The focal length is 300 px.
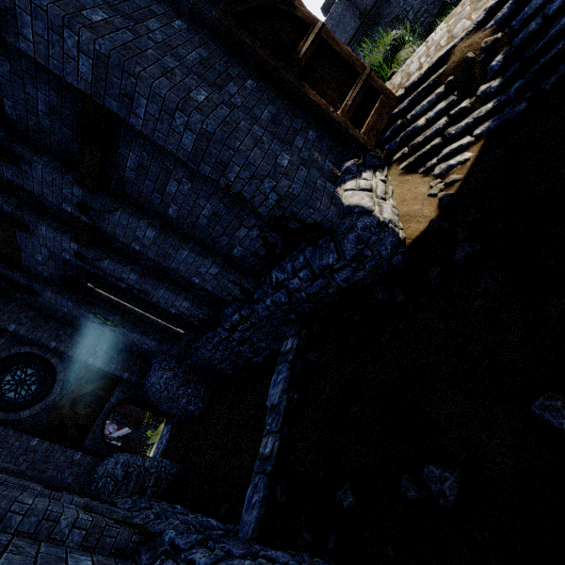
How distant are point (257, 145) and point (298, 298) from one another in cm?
303

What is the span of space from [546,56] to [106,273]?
9587mm

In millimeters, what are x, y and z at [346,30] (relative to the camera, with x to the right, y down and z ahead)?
(5398, -21342, 25242)

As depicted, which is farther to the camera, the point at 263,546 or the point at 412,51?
the point at 412,51

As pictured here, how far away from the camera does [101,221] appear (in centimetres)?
636

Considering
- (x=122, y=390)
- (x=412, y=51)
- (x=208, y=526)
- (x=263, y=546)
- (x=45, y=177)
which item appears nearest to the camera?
(x=263, y=546)

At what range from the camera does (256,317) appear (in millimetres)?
7526

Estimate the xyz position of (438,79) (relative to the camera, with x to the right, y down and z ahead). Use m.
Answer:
(2.95, -3.84, 5.63)

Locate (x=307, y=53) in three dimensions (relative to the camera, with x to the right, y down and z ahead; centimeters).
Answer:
(45, -411, 535)

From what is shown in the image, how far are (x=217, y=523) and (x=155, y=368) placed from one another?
694 cm

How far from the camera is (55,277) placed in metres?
9.56

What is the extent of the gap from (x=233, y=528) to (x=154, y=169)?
6.04m

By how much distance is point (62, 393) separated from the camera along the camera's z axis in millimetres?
11683

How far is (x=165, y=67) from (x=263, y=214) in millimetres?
2432

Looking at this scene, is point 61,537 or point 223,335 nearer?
point 61,537

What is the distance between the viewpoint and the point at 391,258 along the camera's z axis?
4.77 meters

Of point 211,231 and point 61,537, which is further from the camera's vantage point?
point 211,231

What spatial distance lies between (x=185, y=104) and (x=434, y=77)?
4.70 m

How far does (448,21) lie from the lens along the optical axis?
6.20 m

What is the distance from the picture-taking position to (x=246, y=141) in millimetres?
4420

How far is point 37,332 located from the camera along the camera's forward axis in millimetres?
11886

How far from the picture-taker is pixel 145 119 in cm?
430

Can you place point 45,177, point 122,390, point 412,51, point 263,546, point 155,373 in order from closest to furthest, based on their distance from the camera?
point 263,546 < point 45,177 < point 412,51 < point 155,373 < point 122,390
